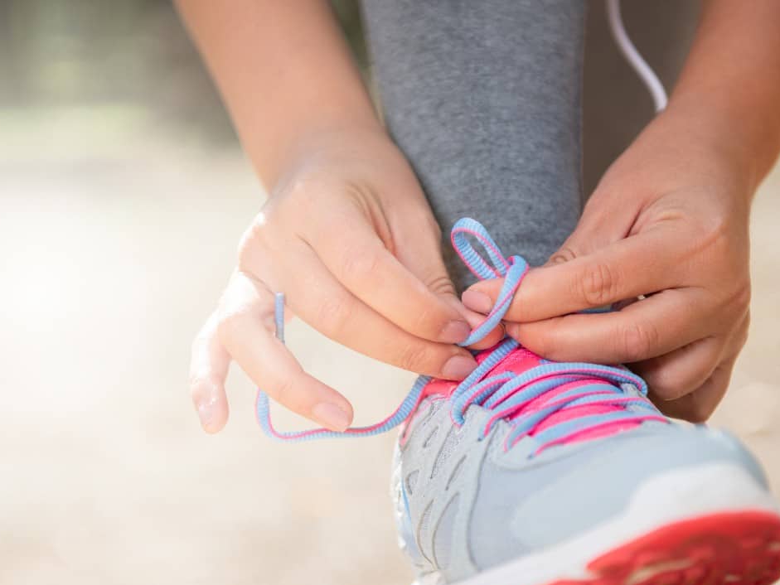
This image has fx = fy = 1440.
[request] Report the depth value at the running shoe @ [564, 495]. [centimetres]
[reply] 55.9 centimetres
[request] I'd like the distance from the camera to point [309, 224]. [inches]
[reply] 26.0 inches
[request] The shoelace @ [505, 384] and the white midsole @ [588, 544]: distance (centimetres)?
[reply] 12.0 centimetres
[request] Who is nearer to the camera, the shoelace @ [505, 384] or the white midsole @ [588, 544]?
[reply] The white midsole
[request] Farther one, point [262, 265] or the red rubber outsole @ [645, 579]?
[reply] Point [262, 265]
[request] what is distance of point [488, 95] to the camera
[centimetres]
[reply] 72.4 centimetres
